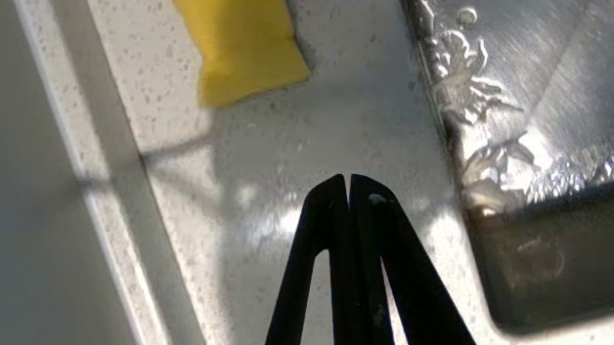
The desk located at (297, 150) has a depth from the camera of 333 mm.
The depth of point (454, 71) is 531 mm.
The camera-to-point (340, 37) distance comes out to 326 mm.
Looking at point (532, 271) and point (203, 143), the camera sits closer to point (203, 143).
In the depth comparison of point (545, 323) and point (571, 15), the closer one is point (545, 323).
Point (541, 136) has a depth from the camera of 527 mm.
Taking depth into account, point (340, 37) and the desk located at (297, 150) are 61 mm apart.
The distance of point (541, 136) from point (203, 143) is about 310 mm.
